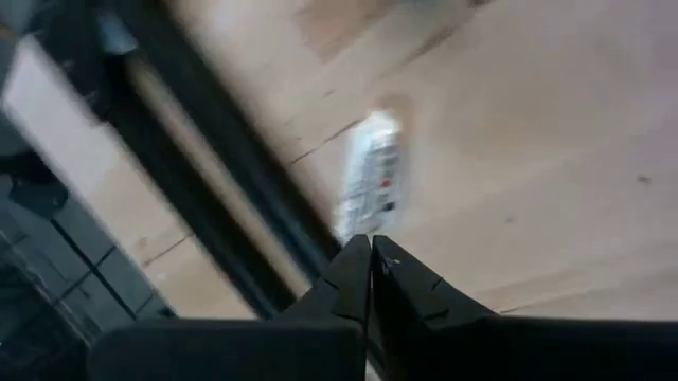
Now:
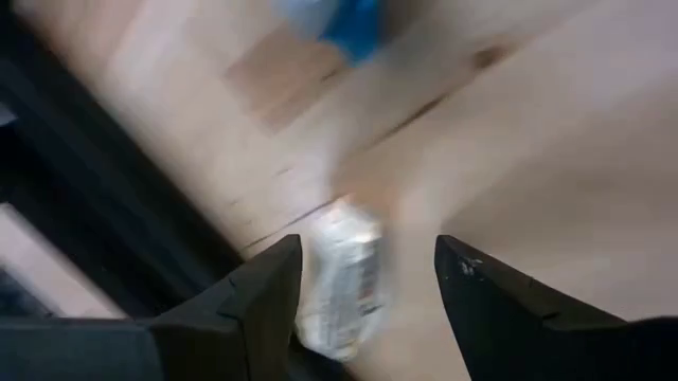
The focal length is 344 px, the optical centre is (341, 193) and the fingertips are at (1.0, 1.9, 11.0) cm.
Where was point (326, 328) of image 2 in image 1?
[352, 214]
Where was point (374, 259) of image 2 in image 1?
[395, 152]
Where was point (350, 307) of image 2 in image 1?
[372, 194]
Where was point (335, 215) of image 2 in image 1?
[368, 119]
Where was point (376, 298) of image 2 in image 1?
[393, 193]
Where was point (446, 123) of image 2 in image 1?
[452, 52]
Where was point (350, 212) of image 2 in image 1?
[379, 116]
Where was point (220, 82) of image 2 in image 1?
[288, 22]
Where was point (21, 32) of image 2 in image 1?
out of view
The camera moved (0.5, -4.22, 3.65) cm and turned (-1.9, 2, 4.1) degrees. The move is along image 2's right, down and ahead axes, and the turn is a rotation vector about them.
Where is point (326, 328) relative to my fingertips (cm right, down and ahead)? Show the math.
Same point in image 1: (352, 214)
Lens distortion: small
Corrected for the turn = (352, 214) rotated by (1.9, -2, -4.1) degrees = (341, 202)
Parallax in y = 202 - 328 = -126 px
Pixels from centre = 202 - 193 = 9 px
Depth = (focal length * move down - pixels from centre * move ahead) / parallax = (344 * (-4.22) - 9 * 3.65) / (-126) = (-1451.68 - 32.85) / (-126) = -1484.53 / (-126) = 11.8 cm
Right of the camera = (x - centre x) * depth / focal length = (326 - 341) * 11.8 / 344 = -0.5 cm
Down from the camera = (y - centre y) * depth / focal length = (328 - 193) * 11.8 / 344 = 4.6 cm
From the fingertips = (right, down, depth) - fingertips = (-0.5, 4.6, 11.8) - (1.0, 1.9, 11.0) = (-1.5, 2.7, 0.8) cm
Between the fingers? no
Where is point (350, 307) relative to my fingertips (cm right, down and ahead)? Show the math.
Same point in image 1: (372, 194)
Lens distortion: small
Corrected for the turn = (372, 194) rotated by (1.9, -2, -4.1) degrees = (360, 181)
Parallax in y = 181 - 307 = -126 px
Pixels from centre = 181 - 193 = -12 px
Depth = (focal length * move down - pixels from centre * move ahead) / parallax = (344 * (-4.22) - (-12) * 3.65) / (-126) = (-1451.68 - (-43.8)) / (-126) = -1407.88 / (-126) = 11.2 cm
Right of the camera = (x - centre x) * depth / focal length = (350 - 341) * 11.2 / 344 = 0.3 cm
Down from the camera = (y - centre y) * depth / focal length = (307 - 193) * 11.2 / 344 = 3.7 cm
From the fingertips = (right, down, depth) - fingertips = (0.3, 3.7, 11.2) - (1.0, 1.9, 11.0) = (-0.7, 1.8, 0.2) cm
Between the fingers? maybe
